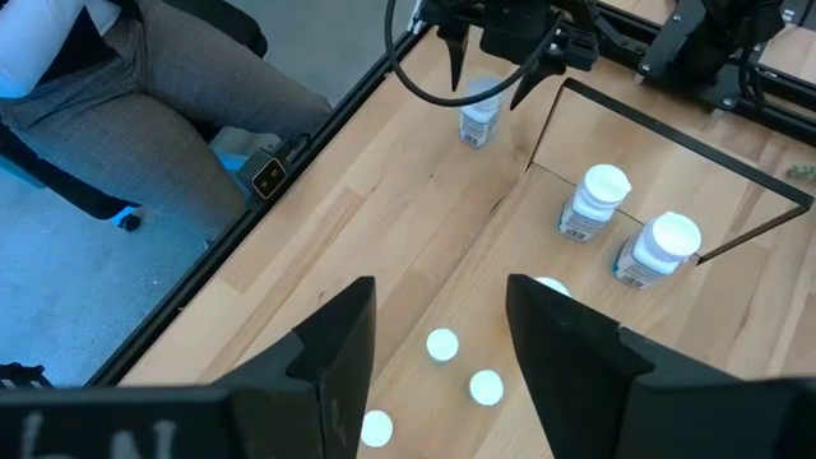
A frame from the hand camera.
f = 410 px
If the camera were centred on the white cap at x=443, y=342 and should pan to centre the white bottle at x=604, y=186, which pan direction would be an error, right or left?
Left
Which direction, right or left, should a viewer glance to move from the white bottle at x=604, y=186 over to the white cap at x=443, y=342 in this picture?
Left
